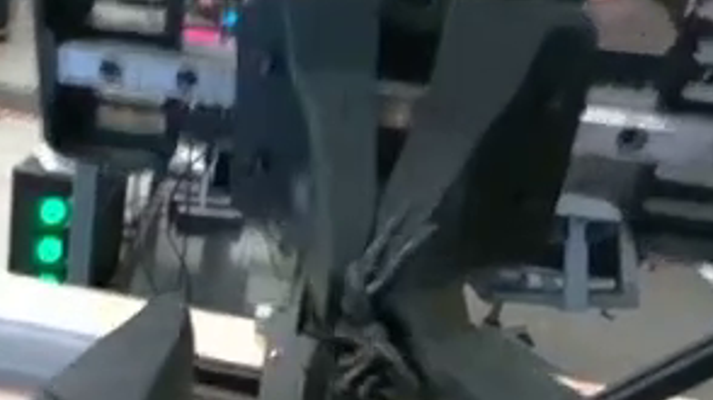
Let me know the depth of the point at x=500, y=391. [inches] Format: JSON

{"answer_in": 3.1}

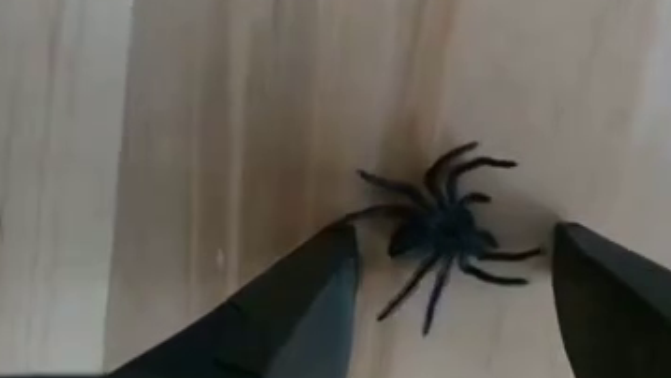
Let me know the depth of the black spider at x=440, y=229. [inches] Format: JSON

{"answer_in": 4.2}

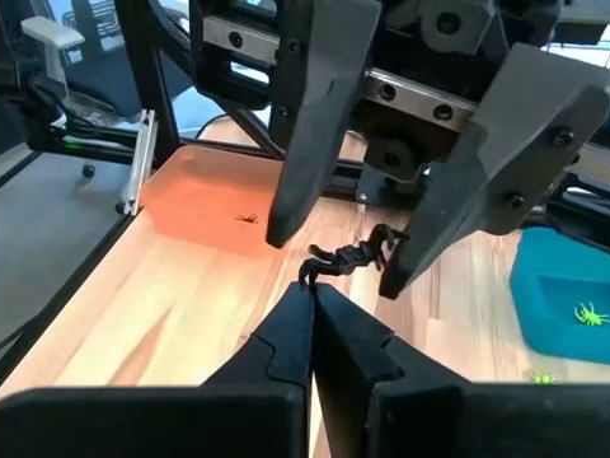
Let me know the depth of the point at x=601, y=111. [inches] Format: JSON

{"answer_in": 4.6}

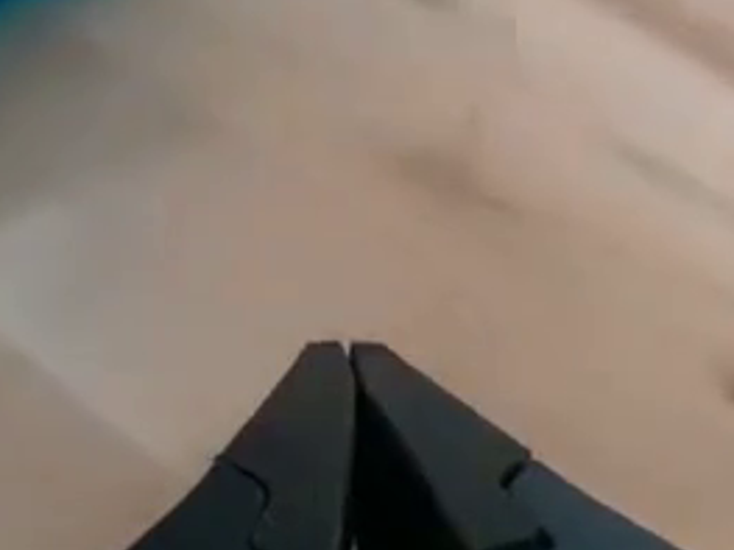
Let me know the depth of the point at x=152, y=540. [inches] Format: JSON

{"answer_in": 2.5}

